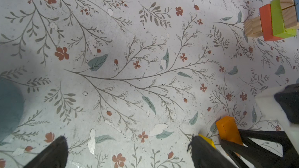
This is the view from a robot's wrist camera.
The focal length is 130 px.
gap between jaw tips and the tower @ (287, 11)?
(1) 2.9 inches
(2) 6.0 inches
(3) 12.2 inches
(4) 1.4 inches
(3) 12.2 inches
